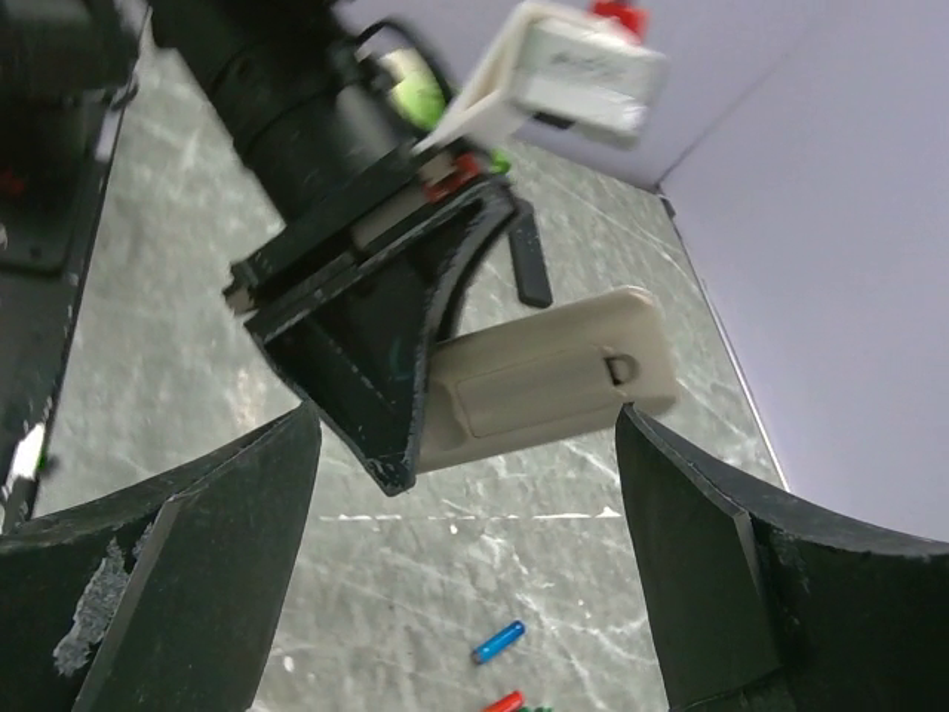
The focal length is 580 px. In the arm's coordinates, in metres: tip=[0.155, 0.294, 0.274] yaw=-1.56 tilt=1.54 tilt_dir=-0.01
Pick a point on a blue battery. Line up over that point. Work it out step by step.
Blue battery: at (498, 644)
Spot straight below the gripper: (249, 630)
Offset right in the picture ≈ 0.163 m
Offset up in the picture ≈ 0.009 m, ignoring height (the point only appears below the landing spot because of the viewpoint)
Picture right, in the arm's axes = (cos(yaw), sin(yaw)) = (cos(-1.56), sin(-1.56)) = (0.011, -1.000)
Picture up, in the arm's axes = (-sin(yaw), cos(yaw)) = (1.000, 0.011)
Move = offset right * picture right + offset up * picture up = 0.163 * (0.011, -1.000) + 0.009 * (1.000, 0.011) = (0.011, -0.163) m
Target = tip + move = (0.155, 0.294) + (0.011, -0.163) = (0.166, 0.131) m
Distance to move = sqrt(0.011^2 + (-0.163)^2) = 0.163 m
Already lined up (within 0.02 m)? 0.163 >= 0.02, so no
